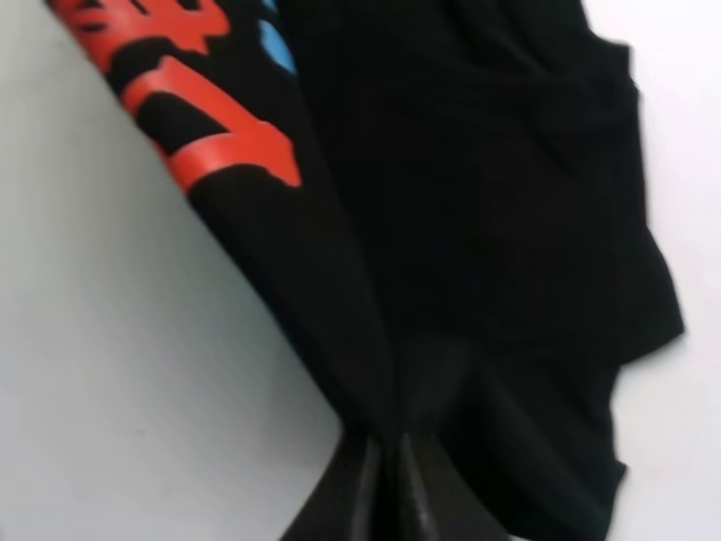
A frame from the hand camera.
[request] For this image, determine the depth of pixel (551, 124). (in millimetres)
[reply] That's 299 mm.
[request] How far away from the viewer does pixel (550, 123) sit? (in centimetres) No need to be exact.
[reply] It's 30 cm away.
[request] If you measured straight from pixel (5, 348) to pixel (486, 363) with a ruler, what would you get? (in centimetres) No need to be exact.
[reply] I'd say 19 cm.
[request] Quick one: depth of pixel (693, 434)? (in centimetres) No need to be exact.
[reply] It's roughly 32 cm from the lens.
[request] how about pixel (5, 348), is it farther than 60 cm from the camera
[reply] no
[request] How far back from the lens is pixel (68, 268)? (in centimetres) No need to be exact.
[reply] The depth is 27 cm.
